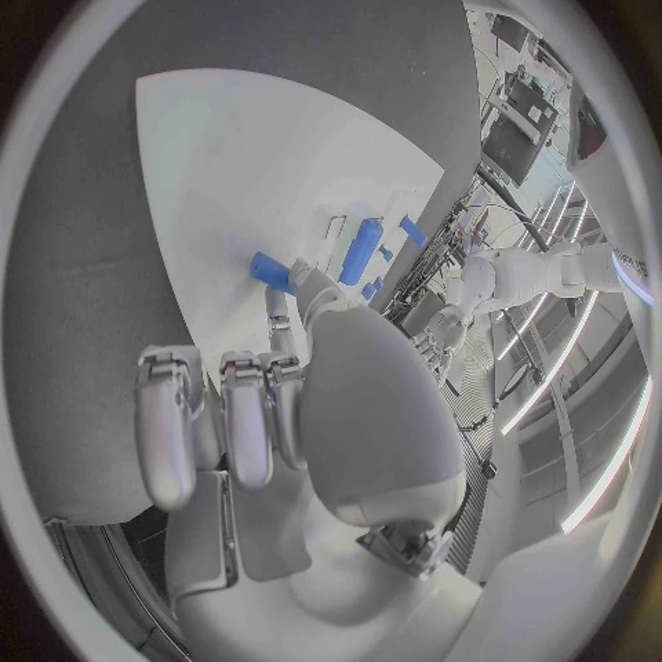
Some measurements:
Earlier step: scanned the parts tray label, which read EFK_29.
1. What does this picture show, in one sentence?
A fisheye wrist view of a robot hand holding a blue piece over a white surface with other blue parts on it, with another robot arm and lab equipment off to the right.
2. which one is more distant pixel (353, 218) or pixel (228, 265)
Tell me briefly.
Pixel (353, 218) is further.
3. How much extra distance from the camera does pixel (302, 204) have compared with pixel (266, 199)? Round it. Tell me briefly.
2 cm, approximately.
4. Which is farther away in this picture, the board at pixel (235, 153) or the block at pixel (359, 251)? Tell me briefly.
The block is the farther one.
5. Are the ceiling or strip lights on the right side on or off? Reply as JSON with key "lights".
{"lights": "on"}
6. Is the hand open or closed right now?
It's partly closed, with the thumb and a finger pinching a blue piece.
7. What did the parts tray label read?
EFK_29
